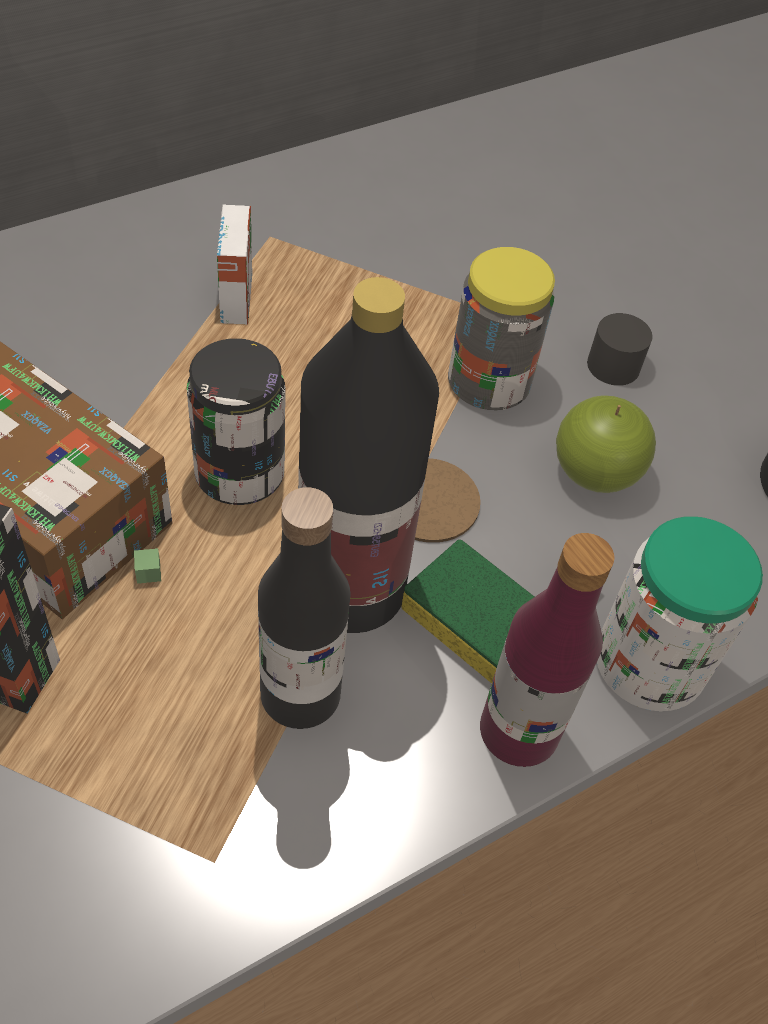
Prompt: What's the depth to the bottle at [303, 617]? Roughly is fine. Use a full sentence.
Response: The distance between the lens and the bottle at [303, 617] is 0.71m.

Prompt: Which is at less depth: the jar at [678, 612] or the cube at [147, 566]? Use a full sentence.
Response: Of the cube at [147, 566] and the jar at [678, 612], the one nearer the lens is the jar.

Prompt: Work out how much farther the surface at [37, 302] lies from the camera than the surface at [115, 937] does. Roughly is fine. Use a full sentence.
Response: Relative to the surface at [115, 937], the surface at [37, 302] is further back by 0.33m.

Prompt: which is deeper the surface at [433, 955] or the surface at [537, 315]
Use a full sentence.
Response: Ranking the surface at [433, 955] and the surface at [537, 315] by depth, the farther comes out as the surface at [433, 955].

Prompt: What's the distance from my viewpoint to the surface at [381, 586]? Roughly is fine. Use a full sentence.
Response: Looking through the camera, the surface at [381, 586] is about 0.83m away.

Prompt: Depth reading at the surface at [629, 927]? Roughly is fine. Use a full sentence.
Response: By my estimate, the surface at [629, 927] is 1.62m from the camera.

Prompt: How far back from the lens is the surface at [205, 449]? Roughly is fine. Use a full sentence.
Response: The distance from the camera to the surface at [205, 449] is 0.89m.

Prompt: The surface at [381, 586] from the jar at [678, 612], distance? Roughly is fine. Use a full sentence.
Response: The distance of the surface at [381, 586] from the jar at [678, 612] is about 0.21m.

